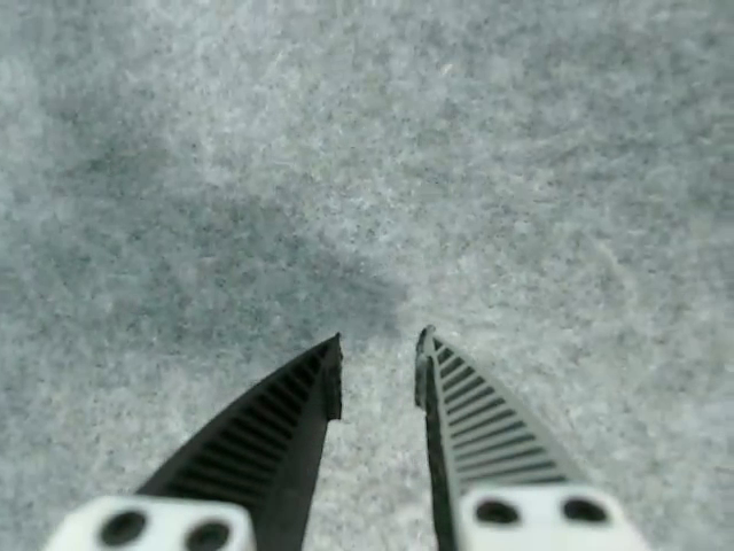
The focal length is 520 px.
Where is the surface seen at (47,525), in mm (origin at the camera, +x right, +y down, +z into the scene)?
(-92, 73, 150)

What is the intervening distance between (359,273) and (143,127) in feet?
0.226

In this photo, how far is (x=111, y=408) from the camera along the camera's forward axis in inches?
5.71

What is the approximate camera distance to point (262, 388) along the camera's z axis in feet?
0.354

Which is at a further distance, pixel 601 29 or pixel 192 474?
pixel 601 29

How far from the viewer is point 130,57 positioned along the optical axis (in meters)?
0.137

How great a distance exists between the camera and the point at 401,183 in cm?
13.2

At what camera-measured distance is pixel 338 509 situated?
13.9 centimetres

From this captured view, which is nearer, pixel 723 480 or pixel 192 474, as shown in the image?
pixel 192 474

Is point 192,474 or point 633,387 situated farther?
point 633,387

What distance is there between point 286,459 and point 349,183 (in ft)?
0.230

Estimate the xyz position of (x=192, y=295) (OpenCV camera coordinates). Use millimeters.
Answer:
(-47, 5, 140)

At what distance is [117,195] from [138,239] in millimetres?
13

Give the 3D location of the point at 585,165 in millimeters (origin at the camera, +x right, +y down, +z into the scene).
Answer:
(54, -27, 127)

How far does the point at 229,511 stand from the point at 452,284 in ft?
0.254

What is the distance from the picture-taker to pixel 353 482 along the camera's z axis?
0.454 ft

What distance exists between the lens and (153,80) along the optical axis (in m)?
0.137

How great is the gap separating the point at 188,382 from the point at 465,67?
10.9 centimetres

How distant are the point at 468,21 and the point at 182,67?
74 millimetres

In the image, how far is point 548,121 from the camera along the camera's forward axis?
0.127 metres

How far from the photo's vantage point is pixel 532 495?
7.6 centimetres
